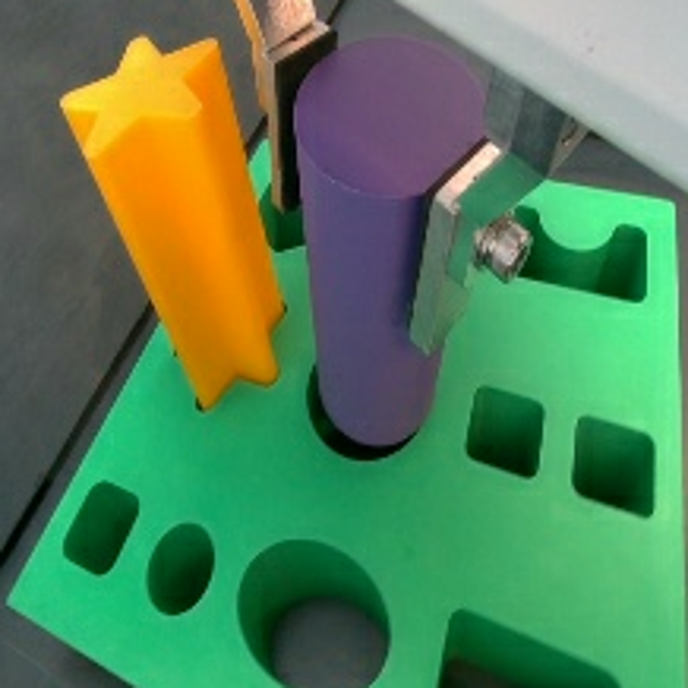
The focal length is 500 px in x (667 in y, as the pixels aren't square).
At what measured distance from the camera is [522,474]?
0.226 meters

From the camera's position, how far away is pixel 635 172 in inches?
12.94

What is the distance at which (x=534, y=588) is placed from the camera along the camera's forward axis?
0.544 feet

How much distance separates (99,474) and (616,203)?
261 millimetres

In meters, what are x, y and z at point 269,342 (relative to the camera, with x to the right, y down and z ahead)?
(-0.032, 0.000, 0.214)

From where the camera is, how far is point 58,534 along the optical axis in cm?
19.7

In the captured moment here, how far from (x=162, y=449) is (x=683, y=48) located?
0.663 ft

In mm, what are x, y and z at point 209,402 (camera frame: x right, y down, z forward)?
(-59, 19, 217)

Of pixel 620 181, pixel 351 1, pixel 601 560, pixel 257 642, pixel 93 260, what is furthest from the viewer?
pixel 351 1

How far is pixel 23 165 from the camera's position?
0.286m

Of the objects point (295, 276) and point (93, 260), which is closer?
point (295, 276)

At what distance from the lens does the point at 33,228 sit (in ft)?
0.932

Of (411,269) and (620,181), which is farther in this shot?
(620,181)

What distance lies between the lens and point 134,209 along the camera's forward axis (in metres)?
0.156

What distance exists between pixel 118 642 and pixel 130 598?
1.2 centimetres

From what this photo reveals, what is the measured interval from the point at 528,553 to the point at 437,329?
79 mm

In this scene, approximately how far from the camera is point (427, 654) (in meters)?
0.160

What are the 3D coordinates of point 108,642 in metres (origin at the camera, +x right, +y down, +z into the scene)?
(-0.085, 0.081, 0.174)

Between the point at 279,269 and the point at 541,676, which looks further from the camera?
the point at 279,269

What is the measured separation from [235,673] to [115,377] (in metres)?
0.184

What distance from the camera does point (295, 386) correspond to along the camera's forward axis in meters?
0.218

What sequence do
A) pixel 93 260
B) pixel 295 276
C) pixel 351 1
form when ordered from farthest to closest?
pixel 351 1
pixel 93 260
pixel 295 276

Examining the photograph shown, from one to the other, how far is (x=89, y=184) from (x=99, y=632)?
217 millimetres
